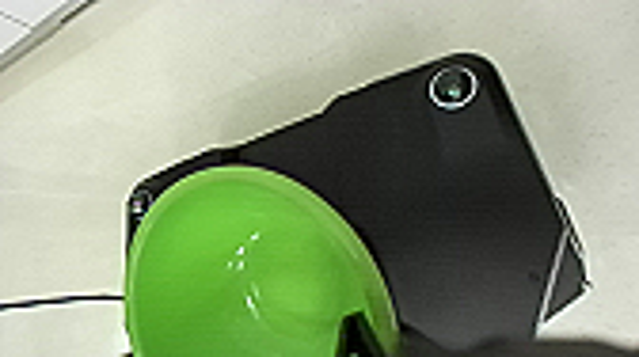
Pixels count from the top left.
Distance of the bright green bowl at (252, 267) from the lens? 6.8in
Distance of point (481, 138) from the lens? 16.0in
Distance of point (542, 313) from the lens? 13.3in
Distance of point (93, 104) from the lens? 41.5in
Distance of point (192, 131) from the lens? 35.9in
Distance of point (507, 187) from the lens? 15.1in
